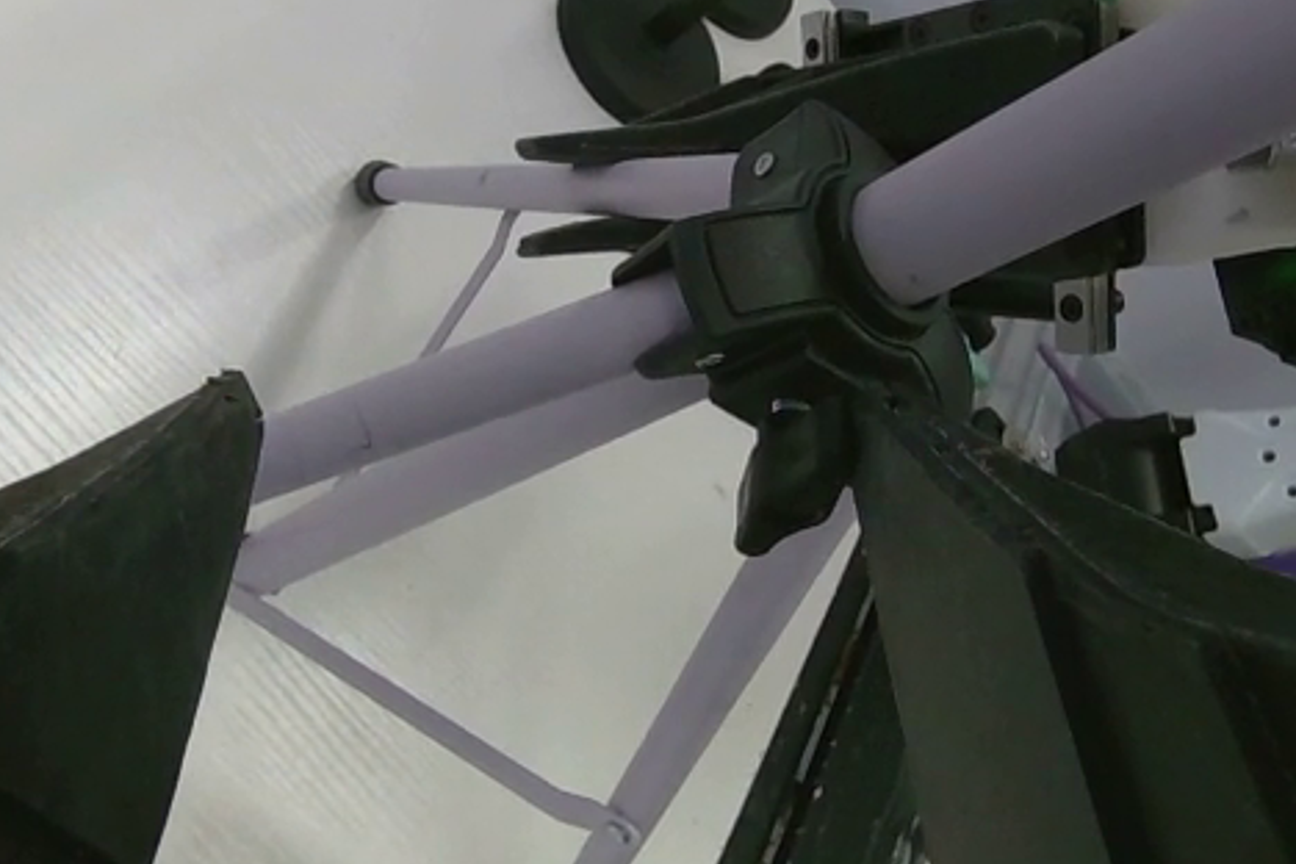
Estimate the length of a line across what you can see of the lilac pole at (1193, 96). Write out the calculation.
Actual size ≈ 2.3 cm
Opposite edges: (1155, 26), (1228, 160)
Size in the image = sqrt((1228 - 1155)^2 + (160 - 26)^2) = 153 px
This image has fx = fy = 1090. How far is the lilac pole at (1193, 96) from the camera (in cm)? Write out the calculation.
Depth = focal length * actual size / size in the image = 1090 * 2.3 / 153 = 16.4 cm
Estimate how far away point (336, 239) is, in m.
0.449
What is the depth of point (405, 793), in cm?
38.2
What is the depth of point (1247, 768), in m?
0.058
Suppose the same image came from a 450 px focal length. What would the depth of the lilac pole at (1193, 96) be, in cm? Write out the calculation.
Depth = focal length * actual size / size in the image = 450 * 2.3 / 153 = 6.8 cm
